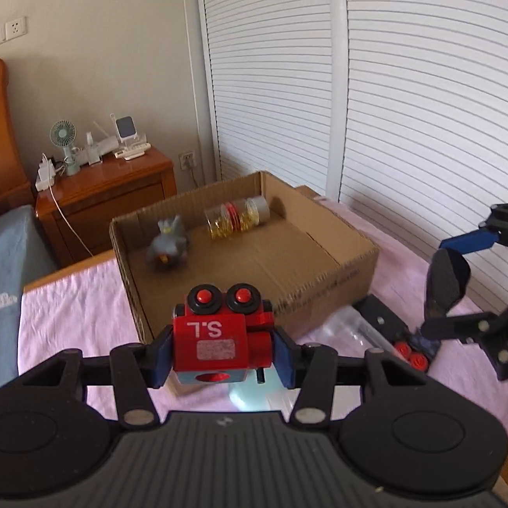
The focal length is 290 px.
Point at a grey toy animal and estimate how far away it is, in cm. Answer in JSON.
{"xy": [168, 247], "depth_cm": 34.9}
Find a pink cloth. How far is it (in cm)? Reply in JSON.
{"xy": [83, 311], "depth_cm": 35.2}
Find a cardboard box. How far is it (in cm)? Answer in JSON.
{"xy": [306, 262], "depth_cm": 35.9}
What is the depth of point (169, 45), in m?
0.989
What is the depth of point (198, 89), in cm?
115.2
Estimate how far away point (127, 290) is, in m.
0.274
